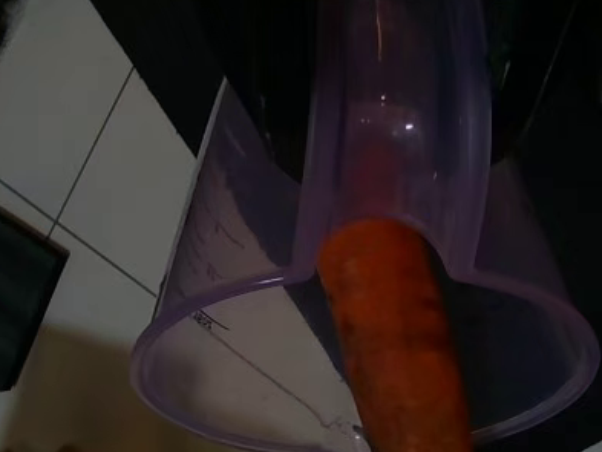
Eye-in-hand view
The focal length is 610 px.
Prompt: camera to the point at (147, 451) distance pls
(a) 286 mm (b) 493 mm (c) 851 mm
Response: (c)

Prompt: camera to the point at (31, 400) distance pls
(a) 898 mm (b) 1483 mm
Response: (a)

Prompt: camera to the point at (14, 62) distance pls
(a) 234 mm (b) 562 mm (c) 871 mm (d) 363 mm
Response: (c)

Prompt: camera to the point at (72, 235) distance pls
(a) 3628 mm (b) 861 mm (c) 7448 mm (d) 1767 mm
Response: (b)

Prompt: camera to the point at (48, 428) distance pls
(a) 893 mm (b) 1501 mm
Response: (a)

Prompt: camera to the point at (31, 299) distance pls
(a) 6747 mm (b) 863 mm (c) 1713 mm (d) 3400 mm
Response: (b)

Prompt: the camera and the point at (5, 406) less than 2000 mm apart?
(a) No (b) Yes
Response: (b)

